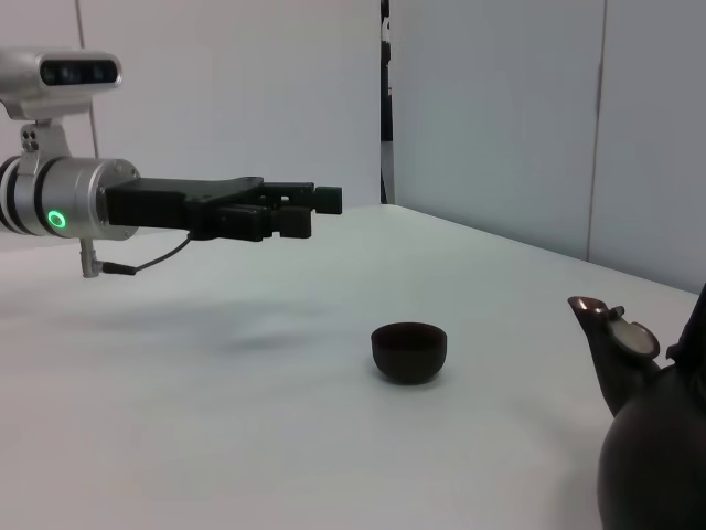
1. Determine the physical width of the cup. Give it in cm.
approximately 4.8 cm
